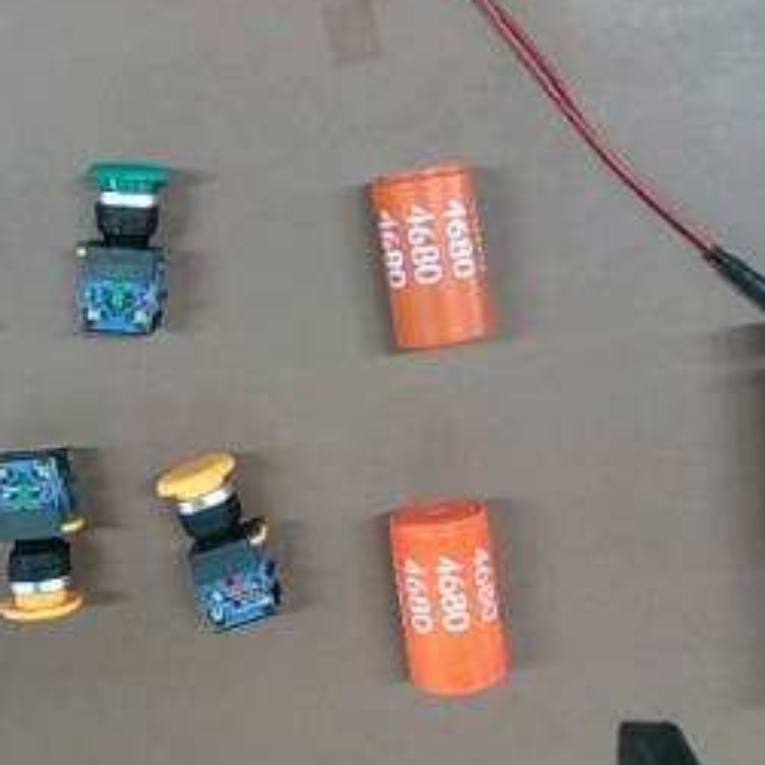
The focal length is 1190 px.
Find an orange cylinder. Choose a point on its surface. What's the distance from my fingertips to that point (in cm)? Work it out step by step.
Where the fingertips would meet: pixel (276, 755), depth ≈ 16.4 cm
Orange cylinder: pixel (434, 272), depth ≈ 53.0 cm
Ahead = object depth - fingertip depth = 53.0 - 16.4 = 36.6 cm
Right of the fingertips ≈ 4.8 cm
Down from the fingertips ≈ -7.8 cm
Total distance = √(ahead² + right² + down²) = √(36.6² + 4.8² + (-7.8)²) = 37.7 cm
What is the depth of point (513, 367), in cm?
57.0
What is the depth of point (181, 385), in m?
0.577
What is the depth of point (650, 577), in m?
0.576
